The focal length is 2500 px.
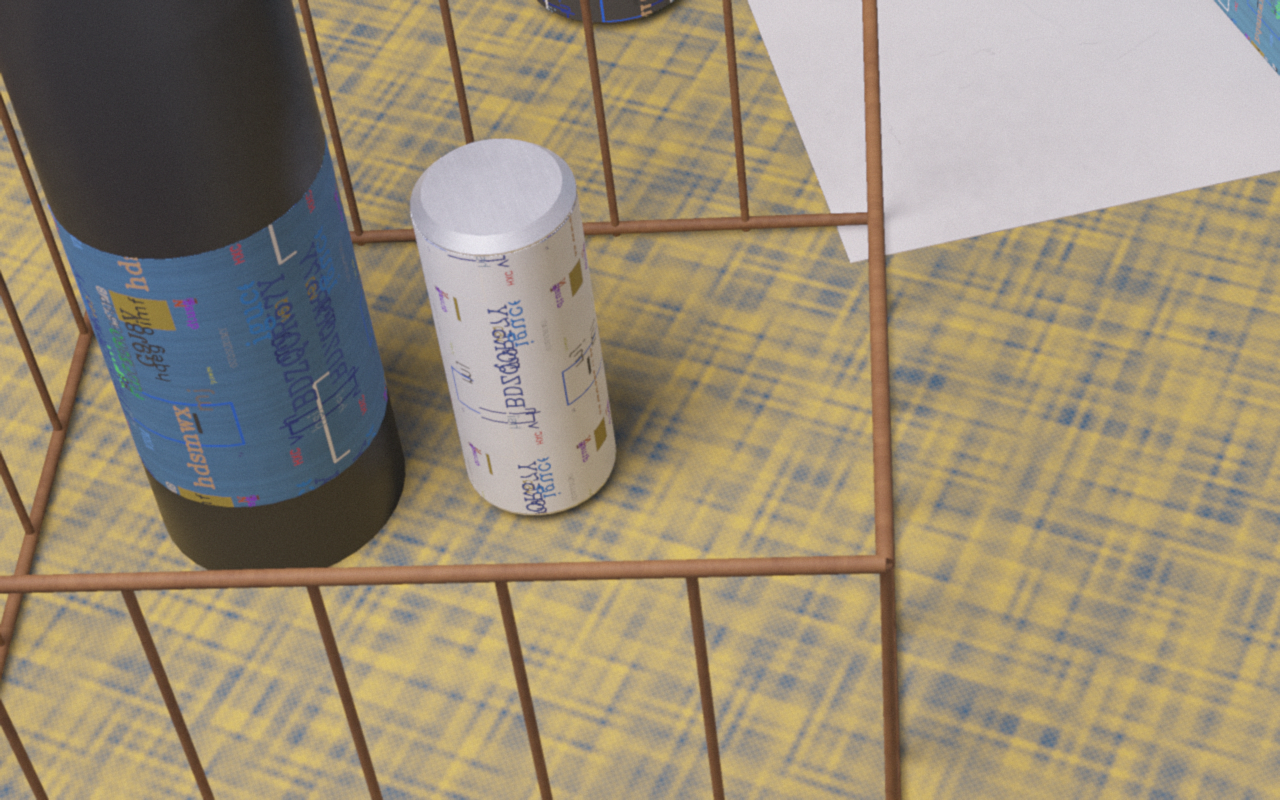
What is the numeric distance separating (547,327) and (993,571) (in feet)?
0.56

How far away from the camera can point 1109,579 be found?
82.8cm

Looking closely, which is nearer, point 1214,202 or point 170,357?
point 170,357

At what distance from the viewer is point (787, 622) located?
32.61 inches

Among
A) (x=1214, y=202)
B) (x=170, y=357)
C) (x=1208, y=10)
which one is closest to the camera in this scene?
(x=170, y=357)

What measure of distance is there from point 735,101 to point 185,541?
0.827 ft

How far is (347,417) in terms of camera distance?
0.83m

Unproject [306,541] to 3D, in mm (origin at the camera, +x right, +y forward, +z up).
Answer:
(-113, 849, -48)

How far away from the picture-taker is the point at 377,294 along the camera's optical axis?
3.124 feet

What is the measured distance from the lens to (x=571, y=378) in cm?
82.3

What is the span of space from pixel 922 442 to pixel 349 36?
335 millimetres

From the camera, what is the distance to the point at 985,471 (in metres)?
0.86

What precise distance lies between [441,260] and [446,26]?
0.14 metres

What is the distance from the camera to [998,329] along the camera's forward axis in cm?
91.0

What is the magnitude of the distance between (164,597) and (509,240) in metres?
0.19

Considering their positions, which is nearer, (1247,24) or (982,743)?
(982,743)

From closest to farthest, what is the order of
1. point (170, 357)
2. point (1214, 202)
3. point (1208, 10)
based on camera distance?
point (170, 357)
point (1214, 202)
point (1208, 10)

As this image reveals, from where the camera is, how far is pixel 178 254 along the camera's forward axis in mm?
745

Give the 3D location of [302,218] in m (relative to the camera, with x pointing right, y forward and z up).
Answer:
(-0.103, 0.763, 0.056)

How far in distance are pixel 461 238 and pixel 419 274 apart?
0.19 m

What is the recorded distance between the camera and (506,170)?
31.14 inches

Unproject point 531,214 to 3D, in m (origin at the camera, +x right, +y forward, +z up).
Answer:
(-0.034, 0.776, 0.058)
